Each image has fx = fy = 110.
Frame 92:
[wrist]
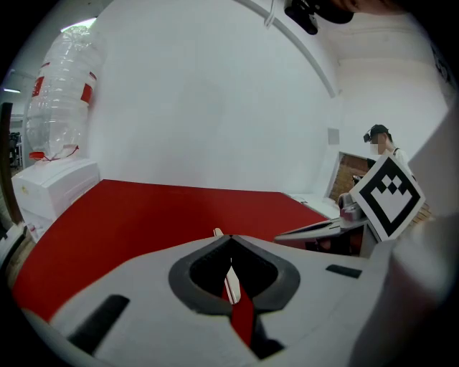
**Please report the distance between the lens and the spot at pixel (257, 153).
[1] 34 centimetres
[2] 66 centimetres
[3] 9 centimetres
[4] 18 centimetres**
[2]

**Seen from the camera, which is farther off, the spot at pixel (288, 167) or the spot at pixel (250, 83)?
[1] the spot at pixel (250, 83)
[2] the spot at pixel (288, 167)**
[2]

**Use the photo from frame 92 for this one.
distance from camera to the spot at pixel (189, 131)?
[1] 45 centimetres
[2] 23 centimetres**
[1]

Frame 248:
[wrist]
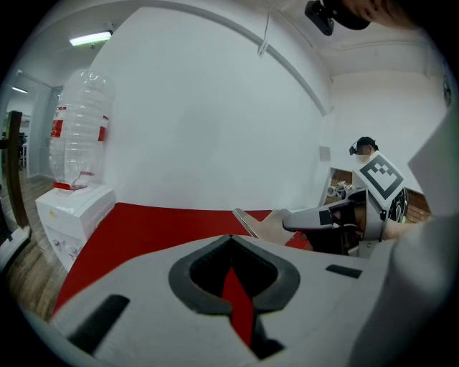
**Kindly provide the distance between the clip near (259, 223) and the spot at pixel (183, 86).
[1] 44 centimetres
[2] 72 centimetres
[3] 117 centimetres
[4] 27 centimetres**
[2]

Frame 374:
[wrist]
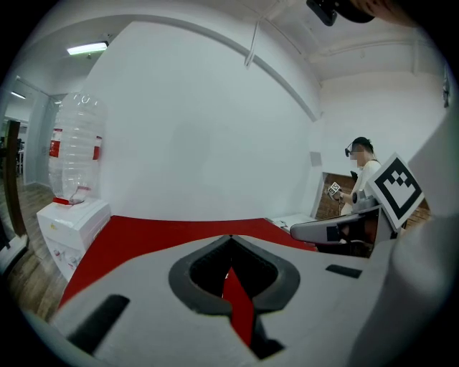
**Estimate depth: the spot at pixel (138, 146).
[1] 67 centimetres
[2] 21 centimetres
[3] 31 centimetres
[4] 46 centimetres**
[4]

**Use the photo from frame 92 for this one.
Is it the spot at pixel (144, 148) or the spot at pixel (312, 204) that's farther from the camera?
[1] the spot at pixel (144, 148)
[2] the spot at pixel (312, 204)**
[2]

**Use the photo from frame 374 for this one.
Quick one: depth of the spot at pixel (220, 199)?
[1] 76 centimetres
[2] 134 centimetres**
[1]

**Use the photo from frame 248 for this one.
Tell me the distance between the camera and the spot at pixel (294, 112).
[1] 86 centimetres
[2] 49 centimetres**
[1]

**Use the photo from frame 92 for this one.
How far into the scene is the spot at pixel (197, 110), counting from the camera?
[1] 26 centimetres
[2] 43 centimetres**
[2]

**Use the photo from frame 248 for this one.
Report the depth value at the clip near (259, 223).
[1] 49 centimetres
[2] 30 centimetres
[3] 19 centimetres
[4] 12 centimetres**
[3]

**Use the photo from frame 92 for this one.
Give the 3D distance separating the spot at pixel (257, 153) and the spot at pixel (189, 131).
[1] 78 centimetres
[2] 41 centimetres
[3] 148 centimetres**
[2]

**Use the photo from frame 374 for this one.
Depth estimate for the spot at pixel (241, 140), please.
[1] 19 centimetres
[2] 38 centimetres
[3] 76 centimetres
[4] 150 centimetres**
[3]

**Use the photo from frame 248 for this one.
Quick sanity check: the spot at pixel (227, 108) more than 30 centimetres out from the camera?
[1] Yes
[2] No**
[1]

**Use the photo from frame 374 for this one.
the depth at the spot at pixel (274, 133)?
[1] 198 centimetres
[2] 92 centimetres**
[2]

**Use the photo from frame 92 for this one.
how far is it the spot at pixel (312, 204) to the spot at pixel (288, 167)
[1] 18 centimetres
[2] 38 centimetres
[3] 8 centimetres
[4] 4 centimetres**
[2]

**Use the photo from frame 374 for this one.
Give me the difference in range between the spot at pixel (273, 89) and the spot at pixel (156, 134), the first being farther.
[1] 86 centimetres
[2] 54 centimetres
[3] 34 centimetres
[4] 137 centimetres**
[3]

